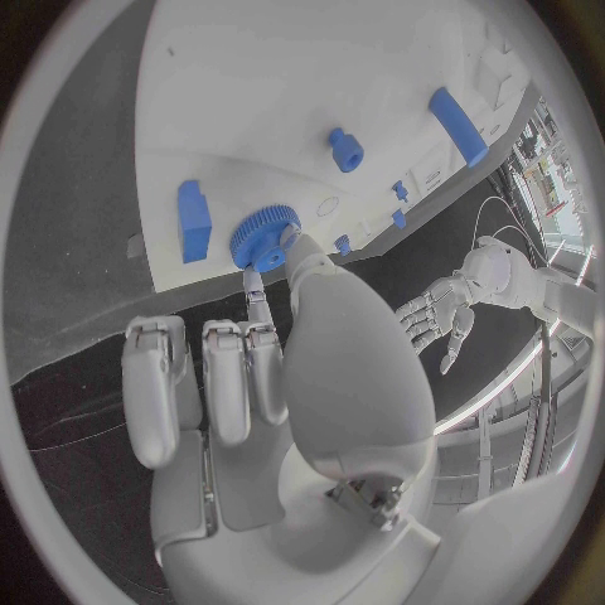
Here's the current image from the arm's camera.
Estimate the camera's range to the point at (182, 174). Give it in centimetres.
About 6.1 centimetres from the camera.
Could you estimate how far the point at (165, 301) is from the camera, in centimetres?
15.7 centimetres, roughly.
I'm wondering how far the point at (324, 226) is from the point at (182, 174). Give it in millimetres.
I get 149 millimetres.
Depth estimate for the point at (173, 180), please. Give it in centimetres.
Its depth is about 6.1 centimetres.
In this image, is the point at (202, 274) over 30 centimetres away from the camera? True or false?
False
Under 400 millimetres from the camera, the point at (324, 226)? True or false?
True
